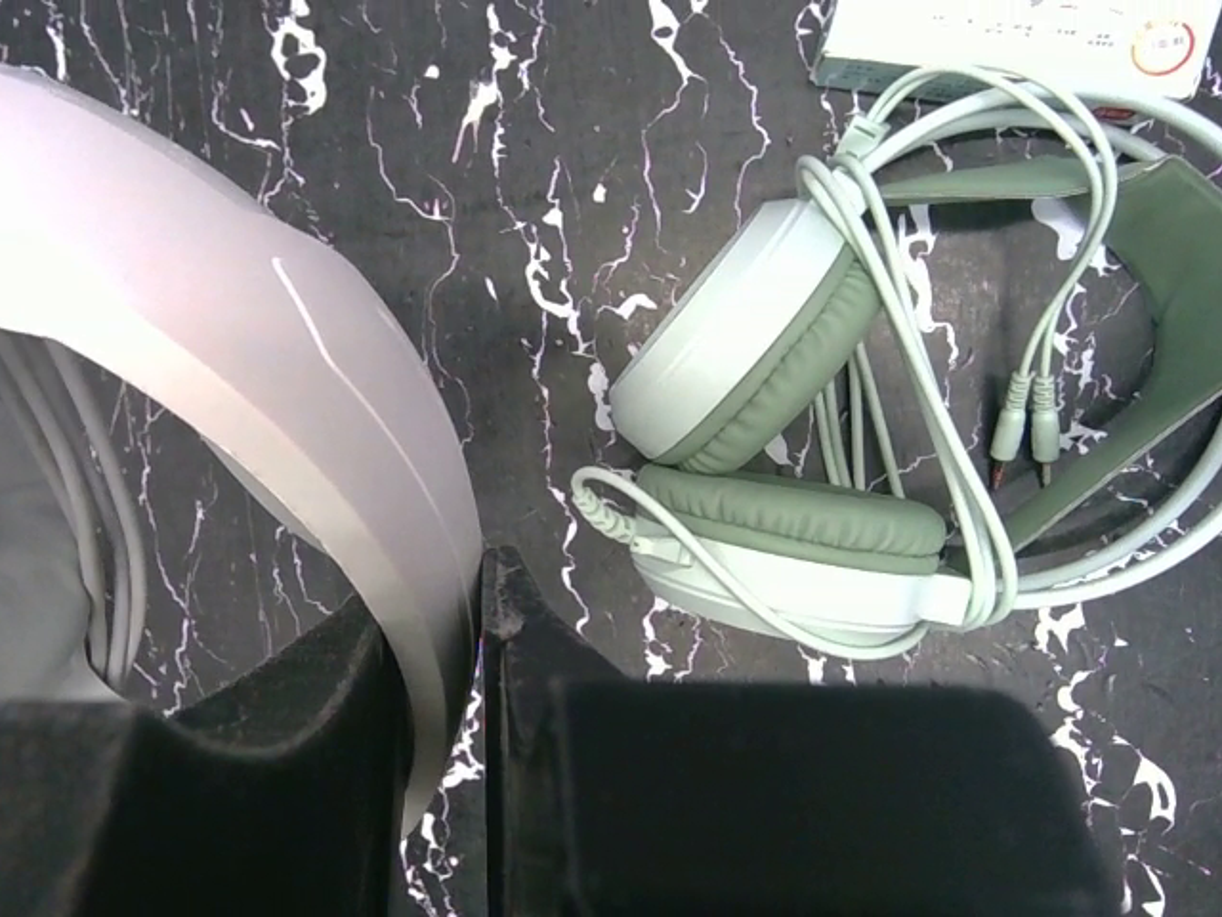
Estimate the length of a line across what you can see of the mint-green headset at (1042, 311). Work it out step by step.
True size ≈ 21.5 cm
Edges: (763, 631), (1210, 121)
Apparent size = √((1210 - 763)² + (631 - 121)²) = 678 px
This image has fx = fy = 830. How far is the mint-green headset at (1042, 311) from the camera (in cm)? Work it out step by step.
Distance from the camera = focal length × true size / apparent size = 830 × 21.5 / 678 = 26.3 cm
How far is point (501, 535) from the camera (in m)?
0.371
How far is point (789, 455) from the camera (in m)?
0.335
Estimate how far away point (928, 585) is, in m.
0.261
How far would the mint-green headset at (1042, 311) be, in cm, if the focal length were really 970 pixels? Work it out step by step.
Distance from the camera = focal length × true size / apparent size = 970 × 21.5 / 678 = 30.8 cm
